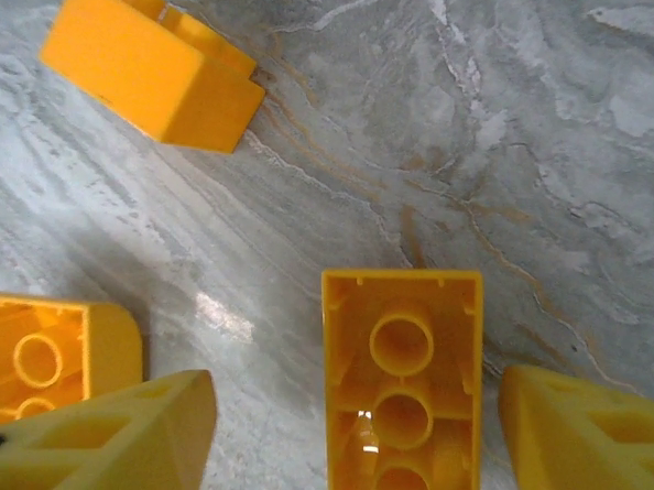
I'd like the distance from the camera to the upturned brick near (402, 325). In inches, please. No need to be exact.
4 in

